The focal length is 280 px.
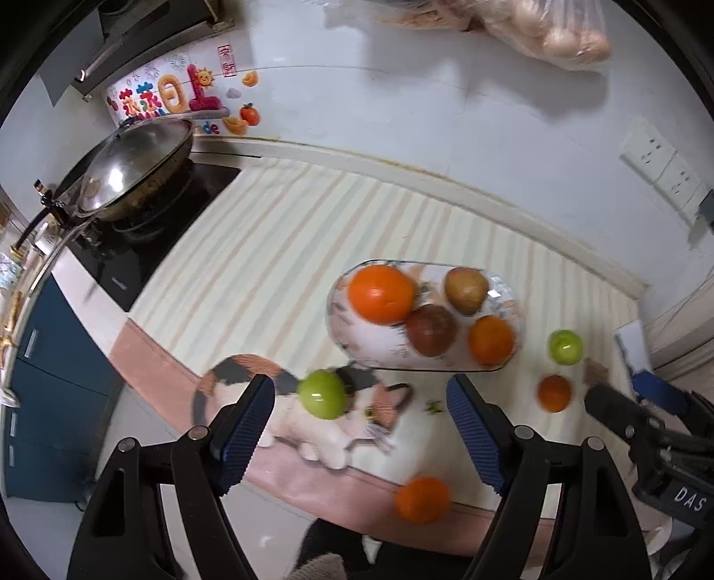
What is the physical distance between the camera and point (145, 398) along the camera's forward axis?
0.313 meters

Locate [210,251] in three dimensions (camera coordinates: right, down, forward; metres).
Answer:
(-0.267, -0.092, 0.433)

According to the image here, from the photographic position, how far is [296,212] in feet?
1.544

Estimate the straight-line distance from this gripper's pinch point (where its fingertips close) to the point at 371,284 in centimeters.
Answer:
19.0

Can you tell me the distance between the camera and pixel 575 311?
0.384 m

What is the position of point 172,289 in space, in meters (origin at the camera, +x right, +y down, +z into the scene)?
(-0.327, -0.023, 0.398)

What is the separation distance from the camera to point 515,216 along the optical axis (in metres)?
0.437

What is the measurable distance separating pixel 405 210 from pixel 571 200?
1.039ft

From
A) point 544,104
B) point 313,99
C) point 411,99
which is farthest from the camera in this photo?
point 313,99

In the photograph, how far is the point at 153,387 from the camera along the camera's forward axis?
32.1 cm

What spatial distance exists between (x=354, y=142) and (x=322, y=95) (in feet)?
0.378

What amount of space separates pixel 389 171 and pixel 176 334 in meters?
0.477

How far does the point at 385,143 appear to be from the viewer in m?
0.442

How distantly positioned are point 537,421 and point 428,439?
17.0 centimetres

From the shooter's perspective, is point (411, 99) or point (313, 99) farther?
point (313, 99)

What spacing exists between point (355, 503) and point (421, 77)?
593 millimetres

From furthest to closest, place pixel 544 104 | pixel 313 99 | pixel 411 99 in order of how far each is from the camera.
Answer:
1. pixel 313 99
2. pixel 411 99
3. pixel 544 104

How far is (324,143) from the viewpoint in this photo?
0.492 meters

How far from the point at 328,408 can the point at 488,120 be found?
0.463 metres

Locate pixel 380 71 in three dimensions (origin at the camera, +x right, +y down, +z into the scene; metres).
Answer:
(0.034, -0.362, 0.313)

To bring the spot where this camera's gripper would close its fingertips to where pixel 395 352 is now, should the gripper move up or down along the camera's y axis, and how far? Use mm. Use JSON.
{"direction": "down", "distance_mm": 29}

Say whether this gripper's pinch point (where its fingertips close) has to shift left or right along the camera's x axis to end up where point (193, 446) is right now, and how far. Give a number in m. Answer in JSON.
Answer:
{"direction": "left", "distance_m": 0.045}

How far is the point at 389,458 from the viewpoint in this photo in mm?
294

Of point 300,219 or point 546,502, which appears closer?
point 546,502

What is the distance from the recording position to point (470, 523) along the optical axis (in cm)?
24.6

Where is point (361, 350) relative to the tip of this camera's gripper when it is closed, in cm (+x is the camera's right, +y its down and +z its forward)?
(0.3, 2.5, 21.0)
